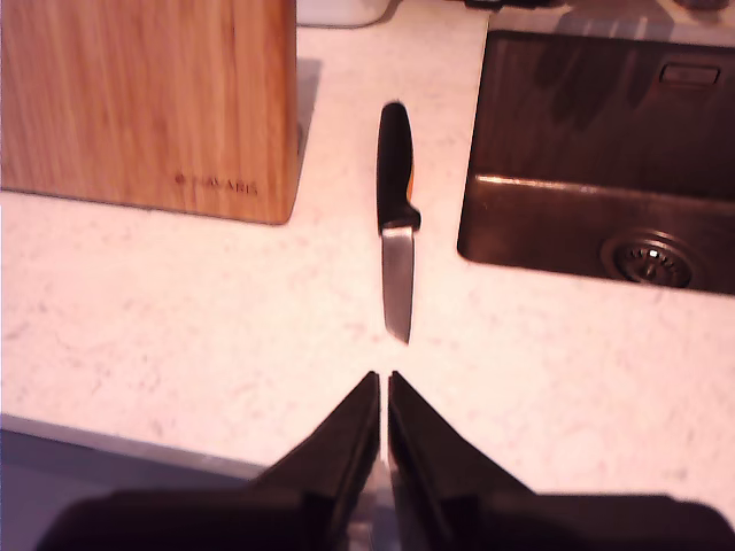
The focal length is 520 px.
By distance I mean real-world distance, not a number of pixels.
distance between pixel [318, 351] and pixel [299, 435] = 0.043 m
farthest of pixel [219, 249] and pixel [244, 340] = Pixel [219, 249]
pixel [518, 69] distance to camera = 0.603 m
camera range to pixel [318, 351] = 0.246 m
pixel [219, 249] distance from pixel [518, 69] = 0.456 m
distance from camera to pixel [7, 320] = 0.259 m
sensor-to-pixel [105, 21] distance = 0.271 m
